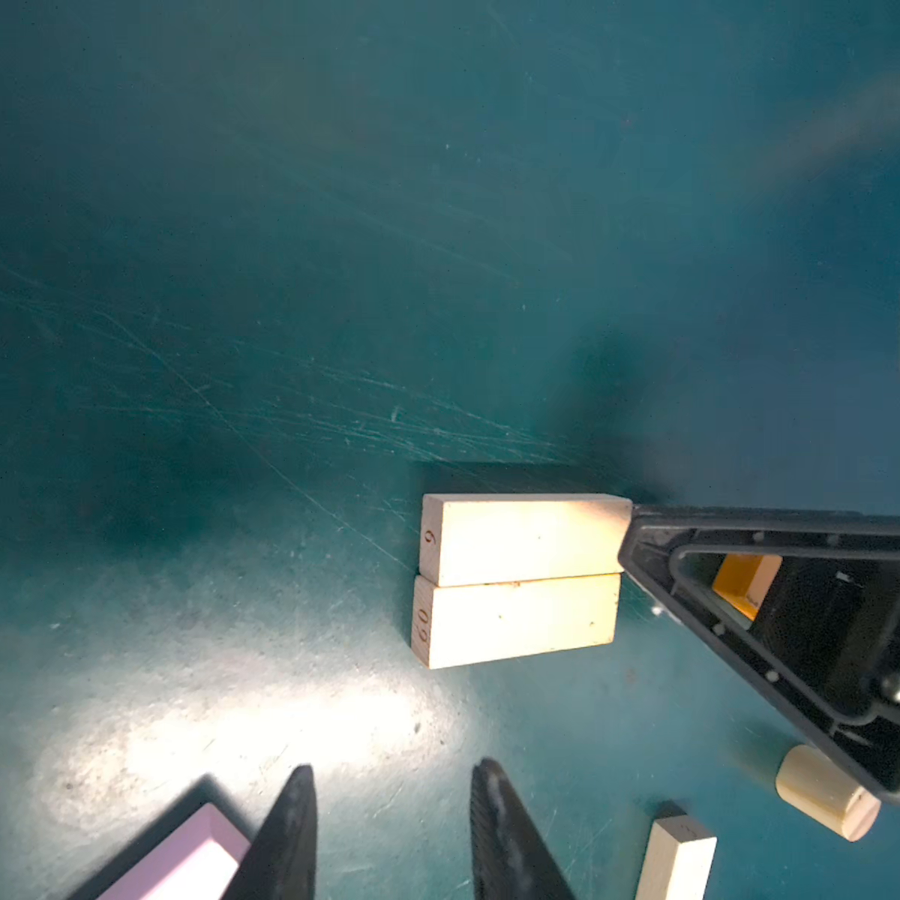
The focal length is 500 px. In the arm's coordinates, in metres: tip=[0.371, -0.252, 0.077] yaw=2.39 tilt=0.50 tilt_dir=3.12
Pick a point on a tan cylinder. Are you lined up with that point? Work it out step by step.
Tan cylinder: at (816, 785)
Spot straight below the gripper: (309, 634)
Offset right in the image ≈ 0.245 m
Offset up in the image ≈ -0.109 m
Image right, in the arm's axes = (cos(yaw), sin(yaw)) = (cos(2.39), sin(2.39)) = (-0.731, 0.683)
Image up, in the arm's axes = (-sin(yaw), cos(yaw)) = (-0.683, -0.731)
Move = offset right × image right + offset up × image up = 0.245 × (-0.731, 0.683) + (-0.109) × (-0.683, -0.731) = (-0.105, 0.247) m
Target = tip + move = (0.371, -0.252) + (-0.105, 0.247) = (0.266, -0.005) m
Distance to move = √((-0.105)² + 0.247²) = 0.268 m
Lined up (within 0.02 m)? 0.268 ≥ 0.02, so no
